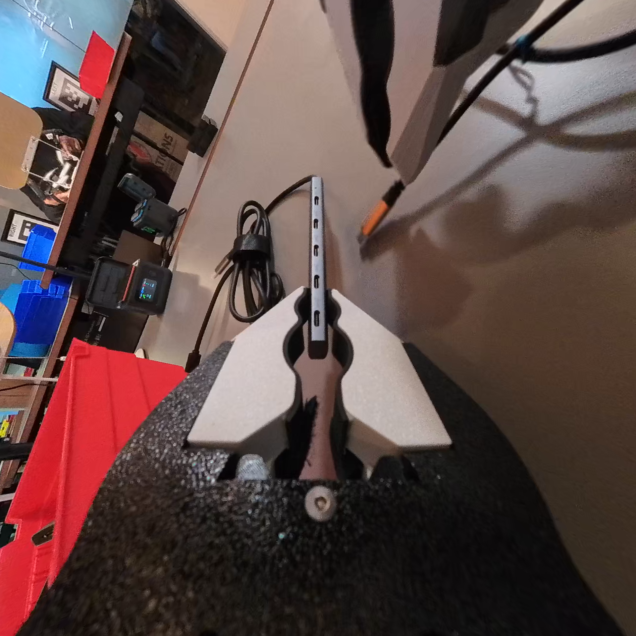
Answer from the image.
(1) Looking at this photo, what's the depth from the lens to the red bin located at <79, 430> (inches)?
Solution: 6.4 inches
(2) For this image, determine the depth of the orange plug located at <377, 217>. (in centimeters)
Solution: 15.6 centimeters
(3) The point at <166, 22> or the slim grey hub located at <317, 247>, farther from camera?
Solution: the point at <166, 22>
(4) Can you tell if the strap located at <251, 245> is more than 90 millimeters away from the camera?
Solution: yes
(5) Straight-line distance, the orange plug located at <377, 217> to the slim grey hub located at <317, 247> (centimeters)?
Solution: 4.1 centimeters
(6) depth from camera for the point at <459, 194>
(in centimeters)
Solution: 13.6 centimeters
